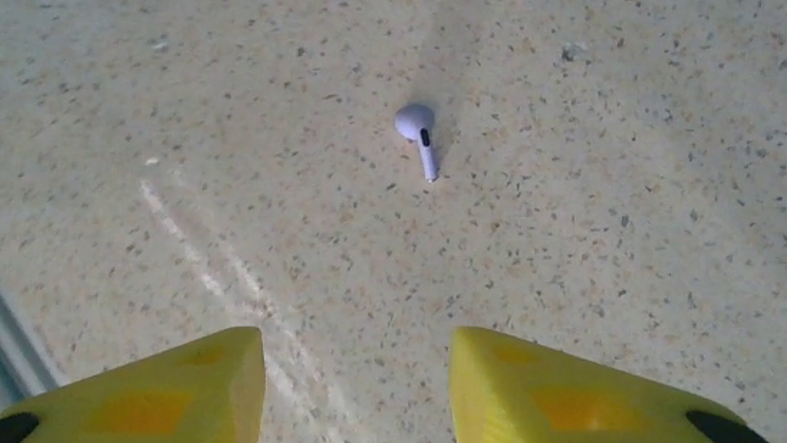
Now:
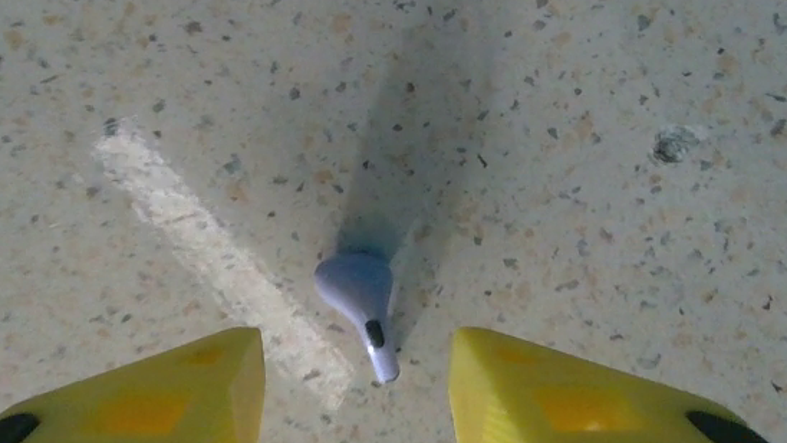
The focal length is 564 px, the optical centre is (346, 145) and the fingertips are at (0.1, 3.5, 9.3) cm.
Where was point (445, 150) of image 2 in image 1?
[460, 58]
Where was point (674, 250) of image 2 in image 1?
[579, 107]
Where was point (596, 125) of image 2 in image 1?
[532, 44]
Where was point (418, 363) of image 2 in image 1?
[449, 177]
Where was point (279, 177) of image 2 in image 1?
[379, 73]
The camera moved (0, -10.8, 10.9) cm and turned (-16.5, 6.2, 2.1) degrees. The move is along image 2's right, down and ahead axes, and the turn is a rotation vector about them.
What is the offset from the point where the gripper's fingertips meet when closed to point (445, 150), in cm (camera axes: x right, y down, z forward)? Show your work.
Match in image 1: (460, 58)
Lens distortion: small
Corrected for the turn = (460, 58) rotated by (16.5, -6.2, -2.1) degrees = (398, -122)
Shift in y = -122 - 150 = -272 px
Pixels from centre = -122 - 145 = -267 px
Depth = (focal length * move down - pixels from centre * move ahead) / shift = (564 * (-10.8) - (-267) * 10.9) / (-272) = (-6091.2 - (-2910.3)) / (-272) = -3180.9 / (-272) = 11.7 cm
Right of the camera = (x - centre x) * depth / focal length = (445 - 346) * 11.7 / 564 = 2.1 cm
Down from the camera = (y - centre y) * depth / focal length = (150 - 145) * 11.7 / 564 = 0.1 cm
From the fingertips = (right, down, depth) - fingertips = (2.1, 0.1, 11.7) - (0.1, 3.5, 9.3) = (2.0, -3.4, 2.4) cm
Between the fingers? no
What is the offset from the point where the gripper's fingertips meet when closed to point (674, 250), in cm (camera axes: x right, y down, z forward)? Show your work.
Match in image 1: (579, 107)
Lens distortion: small
Corrected for the turn = (579, 107) rotated by (16.5, -6.2, -2.1) degrees = (518, -67)
Shift in y = -67 - 250 = -317 px
Pixels from centre = -67 - 145 = -212 px
Depth = (focal length * move down - pixels from centre * move ahead) / shift = (564 * (-10.8) - (-212) * 10.9) / (-317) = (-6091.2 - (-2310.8)) / (-317) = -3780.4 / (-317) = 11.9 cm
Right of the camera = (x - centre x) * depth / focal length = (674 - 346) * 11.9 / 564 = 6.9 cm
Down from the camera = (y - centre y) * depth / focal length = (250 - 145) * 11.9 / 564 = 2.2 cm
From the fingertips = (right, down, depth) - fingertips = (6.9, 2.2, 11.9) - (0.1, 3.5, 9.3) = (6.8, -1.3, 2.6) cm
Between the fingers? no
